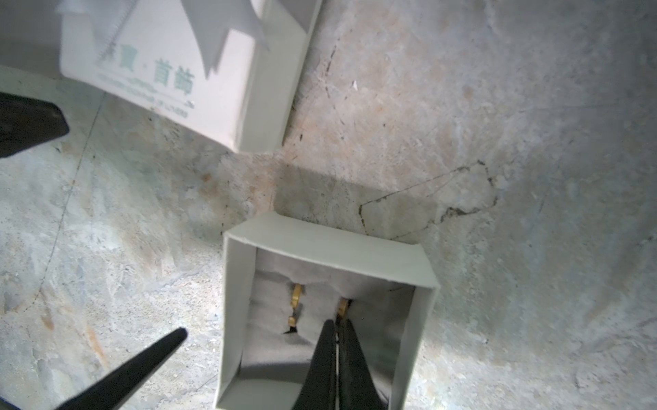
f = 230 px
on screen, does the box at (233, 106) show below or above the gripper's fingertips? above
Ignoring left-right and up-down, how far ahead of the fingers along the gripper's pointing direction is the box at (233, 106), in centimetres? 1.2
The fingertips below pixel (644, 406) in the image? no
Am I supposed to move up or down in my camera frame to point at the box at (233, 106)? up
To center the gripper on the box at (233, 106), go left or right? left
